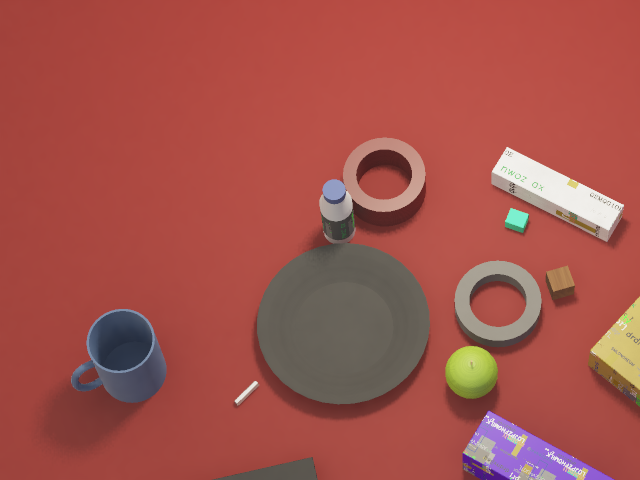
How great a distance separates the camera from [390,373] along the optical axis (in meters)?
2.68

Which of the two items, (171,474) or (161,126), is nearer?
(171,474)

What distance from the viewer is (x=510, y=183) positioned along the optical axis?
2760 millimetres

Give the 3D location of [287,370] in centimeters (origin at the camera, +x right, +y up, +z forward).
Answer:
(-4.3, -17.2, 268.6)

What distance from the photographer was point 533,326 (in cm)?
269.3

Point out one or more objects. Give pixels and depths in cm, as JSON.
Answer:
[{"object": "box", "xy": [557, 194], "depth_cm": 274.1}]

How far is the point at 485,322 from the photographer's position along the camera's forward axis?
2714 millimetres

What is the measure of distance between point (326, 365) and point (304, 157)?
313mm

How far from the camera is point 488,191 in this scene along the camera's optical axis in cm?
279.2

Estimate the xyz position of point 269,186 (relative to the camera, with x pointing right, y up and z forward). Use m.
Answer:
(-0.070, 0.074, 2.817)

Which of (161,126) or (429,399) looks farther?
(161,126)

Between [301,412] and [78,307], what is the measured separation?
34.2cm

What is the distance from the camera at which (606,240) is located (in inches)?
108.11

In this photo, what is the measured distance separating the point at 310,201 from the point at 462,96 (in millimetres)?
265

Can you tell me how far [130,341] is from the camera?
2.73 metres

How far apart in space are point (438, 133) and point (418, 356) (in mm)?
342

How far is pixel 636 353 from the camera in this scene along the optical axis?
8.608 ft
